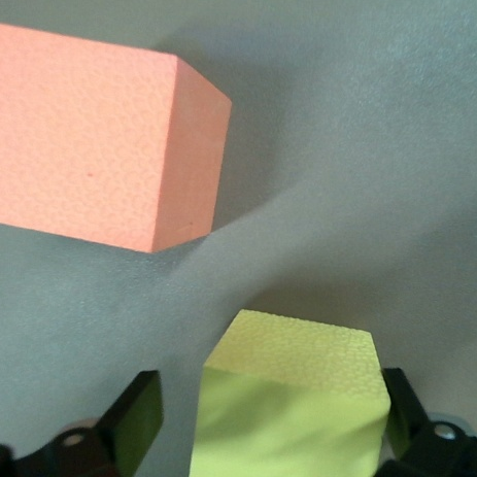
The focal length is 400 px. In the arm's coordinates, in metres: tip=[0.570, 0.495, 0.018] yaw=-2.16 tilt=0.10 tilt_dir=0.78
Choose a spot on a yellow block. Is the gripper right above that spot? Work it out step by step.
Yellow block: pixel (295, 402)
Going straight down, the gripper lands at: (272, 376)
Error right in the image ≈ 0.013 m
Error up in the image ≈ 0.011 m (measured parallel to the ground, though from here the point appears below the landing spot)
Image right, in the arm's axes = (cos(yaw), sin(yaw)) = (cos(-2.16), sin(-2.16)) = (-0.556, -0.831)
Image up, in the arm's axes = (-sin(yaw), cos(yaw)) = (0.831, -0.556)
Move = error right × image right + error up × image up = 0.013 × (-0.556, -0.831) + 0.011 × (0.831, -0.556) = (0.002, -0.017) m
Target = tip + move = (0.570, 0.495) + (0.002, -0.017) = (0.572, 0.478) m
Distance to move = √(0.002² + (-0.017)²) = 0.017 m
Lined up (within 0.02 m)? 0.017 < 0.02, so yes
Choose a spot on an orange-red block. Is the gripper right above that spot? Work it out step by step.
Orange-red block: pixel (101, 136)
Going straight down, the gripper lands at: (272, 376)
Error right in the image ≈ -0.041 m
Error up in the image ≈ 0.092 m
Image right, in the arm's axes = (cos(yaw), sin(yaw)) = (cos(-2.16), sin(-2.16)) = (-0.556, -0.831)
Image up, in the arm's axes = (-sin(yaw), cos(yaw)) = (0.831, -0.556)
Move = error right × image right + error up × image up = -0.041 × (-0.556, -0.831) + 0.092 × (0.831, -0.556) = (0.099, -0.017) m
Target = tip + move = (0.570, 0.495) + (0.099, -0.017) = (0.669, 0.478) m
Distance to move = √(0.099² + (-0.017)²) = 0.100 m
Lined up (within 0.02 m)? 0.100 ≥ 0.02, so no
